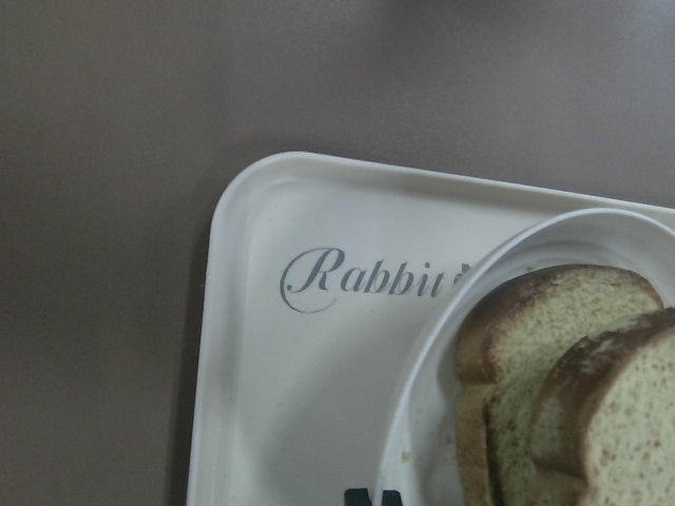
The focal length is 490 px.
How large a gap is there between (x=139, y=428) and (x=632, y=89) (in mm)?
290

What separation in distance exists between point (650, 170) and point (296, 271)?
202 mm

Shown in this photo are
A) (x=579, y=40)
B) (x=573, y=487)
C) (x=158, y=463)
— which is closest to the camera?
(x=573, y=487)

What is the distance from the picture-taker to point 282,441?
19.5 centimetres

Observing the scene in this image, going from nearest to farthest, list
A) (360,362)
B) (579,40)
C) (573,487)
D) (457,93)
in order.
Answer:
(573,487), (360,362), (457,93), (579,40)

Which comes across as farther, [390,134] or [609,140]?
[609,140]

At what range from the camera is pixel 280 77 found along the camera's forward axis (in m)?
0.20

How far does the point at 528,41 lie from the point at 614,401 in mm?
185

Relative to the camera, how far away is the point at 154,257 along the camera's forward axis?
18.6 centimetres

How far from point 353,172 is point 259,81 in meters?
0.05

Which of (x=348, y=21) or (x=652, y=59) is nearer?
(x=348, y=21)

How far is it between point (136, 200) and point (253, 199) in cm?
4.4

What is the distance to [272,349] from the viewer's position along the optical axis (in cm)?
19.6

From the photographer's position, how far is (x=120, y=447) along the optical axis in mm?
178

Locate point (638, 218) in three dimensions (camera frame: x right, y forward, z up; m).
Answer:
(0.123, 0.201, 0.015)

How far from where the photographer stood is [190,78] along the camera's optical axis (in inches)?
7.61

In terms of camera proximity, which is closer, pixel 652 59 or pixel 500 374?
pixel 500 374

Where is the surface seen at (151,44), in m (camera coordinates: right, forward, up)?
(-0.072, 0.190, 0.082)

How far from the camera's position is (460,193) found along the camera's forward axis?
22.4 cm

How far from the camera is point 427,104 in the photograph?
8.85 inches

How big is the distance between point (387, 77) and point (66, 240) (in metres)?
0.15

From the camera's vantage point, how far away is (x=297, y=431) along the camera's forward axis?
19.7 centimetres

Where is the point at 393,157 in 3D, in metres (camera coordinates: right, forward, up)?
(0.025, 0.218, 0.044)
